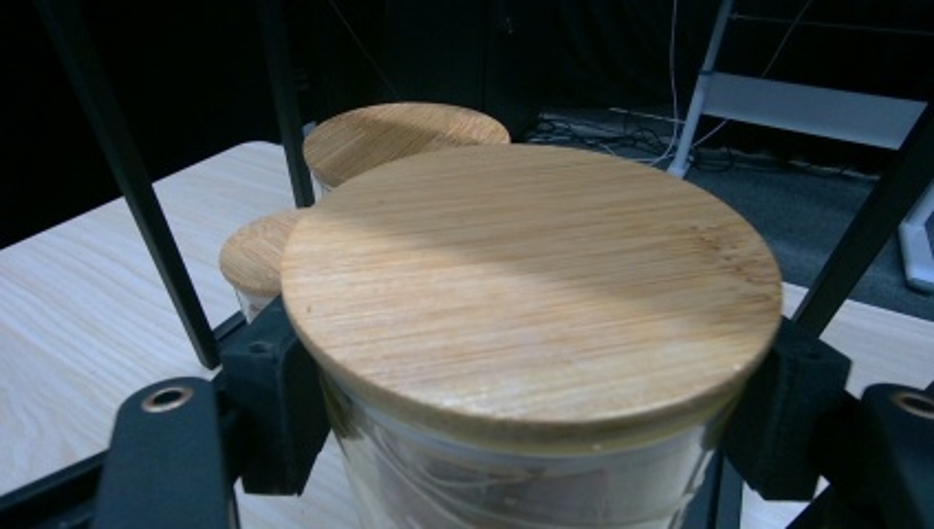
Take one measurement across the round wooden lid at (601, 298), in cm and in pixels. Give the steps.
Actual span ≈ 6.7 cm
Endpoints: (285, 298), (778, 298)
Span in pixels = 778 − 285 = 493 px
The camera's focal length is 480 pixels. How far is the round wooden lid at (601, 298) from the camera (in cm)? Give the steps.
Depth = focal length × actual span / span in pixels = 480 × 6.7 / 493 = 6.5 cm
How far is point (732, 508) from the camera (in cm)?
21.1
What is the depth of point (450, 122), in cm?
17.0
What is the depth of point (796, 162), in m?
1.888
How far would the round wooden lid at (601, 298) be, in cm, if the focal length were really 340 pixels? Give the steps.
Depth = focal length × actual span / span in pixels = 340 × 6.7 / 493 = 4.6 cm
